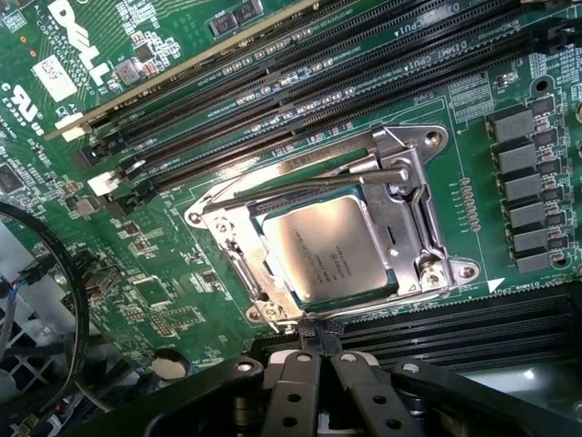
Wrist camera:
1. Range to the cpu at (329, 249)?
Around 13.8 centimeters.
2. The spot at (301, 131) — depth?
Around 12.2 centimeters.
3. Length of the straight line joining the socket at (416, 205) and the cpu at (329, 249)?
Around 3.5 centimeters.
